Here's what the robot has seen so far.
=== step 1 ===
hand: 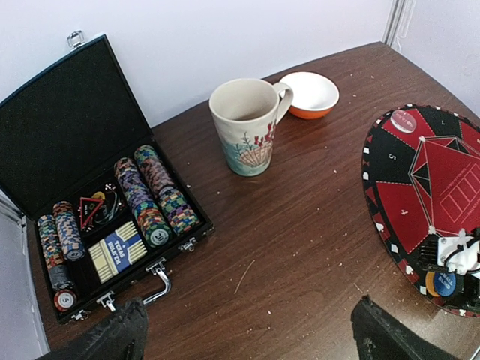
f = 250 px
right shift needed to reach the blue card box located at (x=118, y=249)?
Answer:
no
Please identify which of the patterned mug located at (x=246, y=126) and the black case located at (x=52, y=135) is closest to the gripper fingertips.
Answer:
the patterned mug
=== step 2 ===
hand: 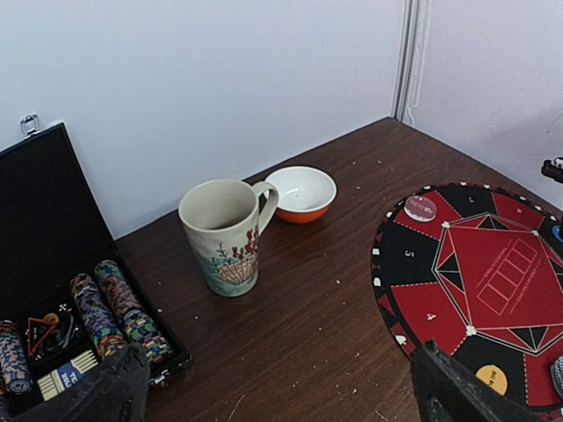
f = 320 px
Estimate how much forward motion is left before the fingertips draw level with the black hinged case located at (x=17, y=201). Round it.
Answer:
24 centimeters
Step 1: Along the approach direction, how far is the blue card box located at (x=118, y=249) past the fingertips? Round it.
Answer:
20 centimeters
